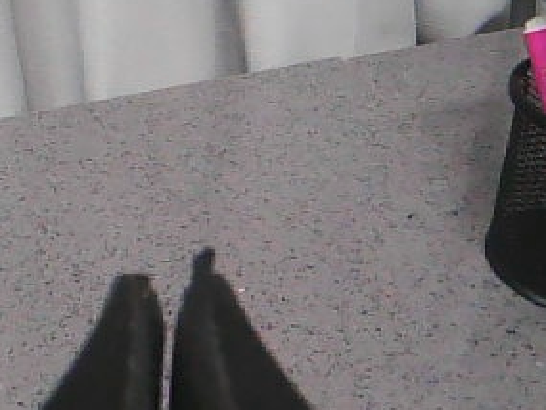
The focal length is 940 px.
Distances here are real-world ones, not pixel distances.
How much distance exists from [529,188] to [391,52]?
241 millimetres

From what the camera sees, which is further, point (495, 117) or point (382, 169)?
point (495, 117)

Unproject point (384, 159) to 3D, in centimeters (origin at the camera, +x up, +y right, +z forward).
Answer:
(2.6, 6.4, 55.7)

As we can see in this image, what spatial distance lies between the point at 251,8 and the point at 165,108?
0.09m

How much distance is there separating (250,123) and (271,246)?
115 mm

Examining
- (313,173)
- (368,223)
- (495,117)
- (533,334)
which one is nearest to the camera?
(533,334)

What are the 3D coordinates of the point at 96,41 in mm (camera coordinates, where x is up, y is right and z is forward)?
(101, -110, 576)

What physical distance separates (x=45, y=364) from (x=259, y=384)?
34.8cm

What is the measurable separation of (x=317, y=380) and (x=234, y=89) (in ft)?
0.81

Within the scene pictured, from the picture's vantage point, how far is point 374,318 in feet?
1.49

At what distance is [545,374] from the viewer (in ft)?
1.42

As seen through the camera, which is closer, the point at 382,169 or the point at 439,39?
the point at 382,169

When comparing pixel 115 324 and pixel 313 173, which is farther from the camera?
pixel 313 173

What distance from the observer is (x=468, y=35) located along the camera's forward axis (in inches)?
29.18

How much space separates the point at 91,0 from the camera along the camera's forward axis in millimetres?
558

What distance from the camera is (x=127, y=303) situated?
0.10 meters

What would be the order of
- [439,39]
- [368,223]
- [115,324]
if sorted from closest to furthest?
[115,324]
[368,223]
[439,39]

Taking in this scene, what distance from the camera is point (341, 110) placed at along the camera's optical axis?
0.60 metres

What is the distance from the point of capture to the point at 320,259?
48.6cm

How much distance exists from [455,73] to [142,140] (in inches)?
8.66

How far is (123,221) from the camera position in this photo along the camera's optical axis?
0.50m

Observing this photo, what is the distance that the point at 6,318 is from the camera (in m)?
0.44

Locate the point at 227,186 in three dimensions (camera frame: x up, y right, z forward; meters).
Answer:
(0.010, -0.025, 0.530)
